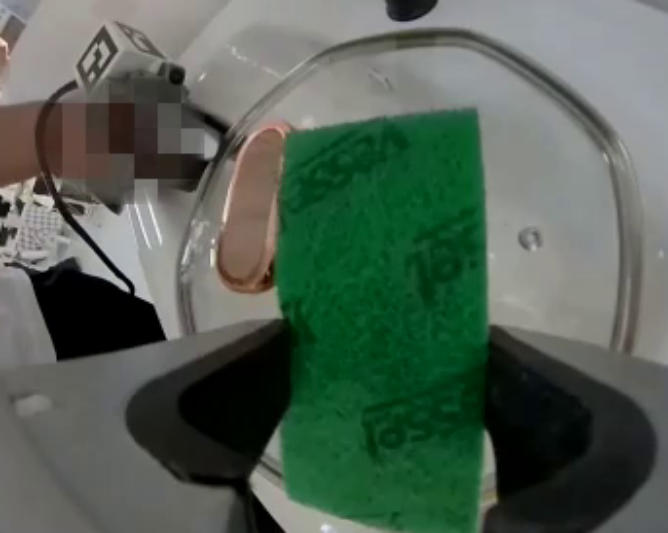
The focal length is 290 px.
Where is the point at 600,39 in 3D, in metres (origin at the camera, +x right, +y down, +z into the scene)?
(0.161, -0.127, 0.095)

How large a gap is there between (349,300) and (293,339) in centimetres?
2.3

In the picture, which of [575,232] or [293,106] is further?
[293,106]

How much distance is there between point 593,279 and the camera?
0.115 m

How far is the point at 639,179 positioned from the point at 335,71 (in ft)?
0.751

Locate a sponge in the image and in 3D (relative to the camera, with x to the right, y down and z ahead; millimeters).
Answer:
(384, 304), at (15, 12, 91)

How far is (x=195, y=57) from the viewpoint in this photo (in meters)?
0.363

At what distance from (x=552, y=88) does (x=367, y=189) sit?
0.137m

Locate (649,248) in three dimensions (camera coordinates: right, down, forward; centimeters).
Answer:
(15.0, 0.3, 9.7)

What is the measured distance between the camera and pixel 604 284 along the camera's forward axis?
11.1 cm

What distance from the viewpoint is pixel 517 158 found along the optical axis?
0.457ft

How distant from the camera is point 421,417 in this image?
0.090 metres

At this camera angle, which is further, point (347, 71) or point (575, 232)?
point (347, 71)

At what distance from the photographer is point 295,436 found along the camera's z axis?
10.3 centimetres

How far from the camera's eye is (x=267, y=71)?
26.3cm

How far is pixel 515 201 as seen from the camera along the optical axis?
0.460ft

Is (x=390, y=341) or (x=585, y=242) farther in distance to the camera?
(x=585, y=242)

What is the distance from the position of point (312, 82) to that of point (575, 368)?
0.829 ft
